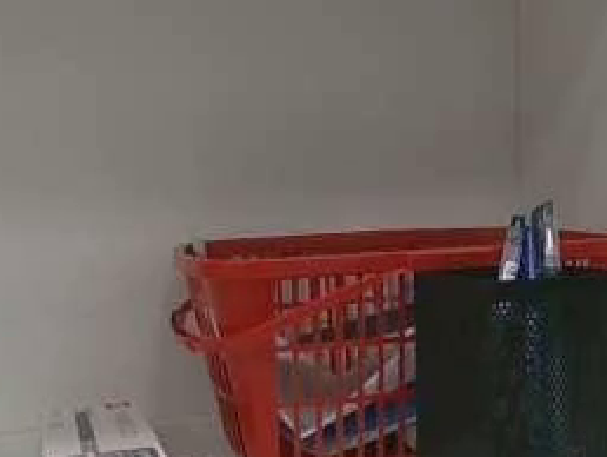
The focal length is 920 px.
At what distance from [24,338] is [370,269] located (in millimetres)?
263

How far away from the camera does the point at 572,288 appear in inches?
15.17

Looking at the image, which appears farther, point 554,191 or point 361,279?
point 554,191

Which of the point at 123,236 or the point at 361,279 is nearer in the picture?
the point at 361,279

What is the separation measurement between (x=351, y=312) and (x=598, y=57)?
9.16 inches

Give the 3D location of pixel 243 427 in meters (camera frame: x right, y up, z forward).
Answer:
(-0.030, -0.103, 0.475)

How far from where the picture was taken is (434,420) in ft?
1.380

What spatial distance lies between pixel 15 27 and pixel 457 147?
30.2cm

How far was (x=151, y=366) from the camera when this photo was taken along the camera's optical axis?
2.030 feet

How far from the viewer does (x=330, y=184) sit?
638 millimetres

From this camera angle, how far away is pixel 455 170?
65.6 cm

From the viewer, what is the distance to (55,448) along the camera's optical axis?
472mm

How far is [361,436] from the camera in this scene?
0.473 m

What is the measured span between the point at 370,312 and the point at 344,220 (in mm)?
192

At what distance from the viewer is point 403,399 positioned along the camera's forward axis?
1.561 feet

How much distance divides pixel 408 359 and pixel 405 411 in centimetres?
3.0

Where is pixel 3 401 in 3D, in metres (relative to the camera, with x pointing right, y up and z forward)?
(-0.189, -0.111, 0.601)

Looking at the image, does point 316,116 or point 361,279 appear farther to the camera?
point 316,116

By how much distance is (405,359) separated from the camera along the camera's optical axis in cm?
46.9

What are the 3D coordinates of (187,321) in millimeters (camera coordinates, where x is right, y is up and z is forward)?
(-70, -58, 569)

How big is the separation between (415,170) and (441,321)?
0.254 meters
